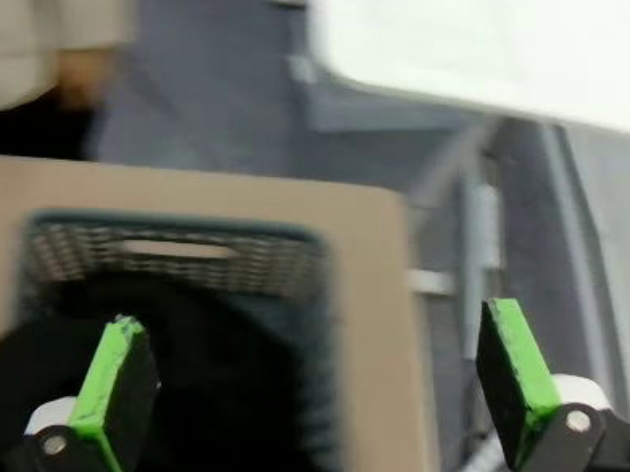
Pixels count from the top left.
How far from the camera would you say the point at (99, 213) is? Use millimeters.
395 mm.
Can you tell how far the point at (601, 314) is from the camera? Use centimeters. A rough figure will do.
164 cm.
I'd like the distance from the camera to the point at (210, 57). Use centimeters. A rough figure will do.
176 cm.
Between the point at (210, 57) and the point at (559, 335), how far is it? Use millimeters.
1359 mm.
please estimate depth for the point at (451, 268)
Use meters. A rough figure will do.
1.63 m.
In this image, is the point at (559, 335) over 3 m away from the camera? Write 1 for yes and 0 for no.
0
